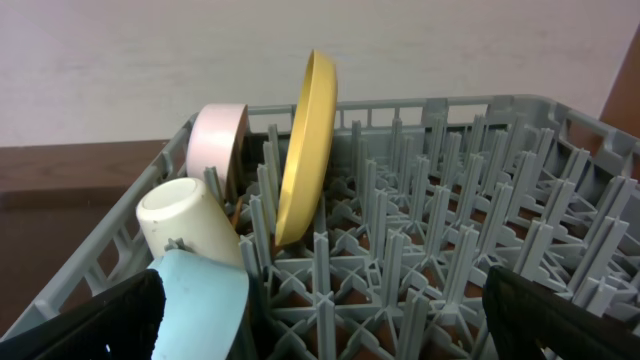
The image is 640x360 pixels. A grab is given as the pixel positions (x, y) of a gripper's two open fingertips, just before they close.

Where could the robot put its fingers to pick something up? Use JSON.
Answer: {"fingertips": [[458, 184], [483, 180]]}

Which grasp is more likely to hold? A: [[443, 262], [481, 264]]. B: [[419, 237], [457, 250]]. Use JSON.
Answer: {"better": "A", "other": "finger_hits_object"}

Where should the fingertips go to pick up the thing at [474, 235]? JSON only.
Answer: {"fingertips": [[424, 249], [502, 274]]}

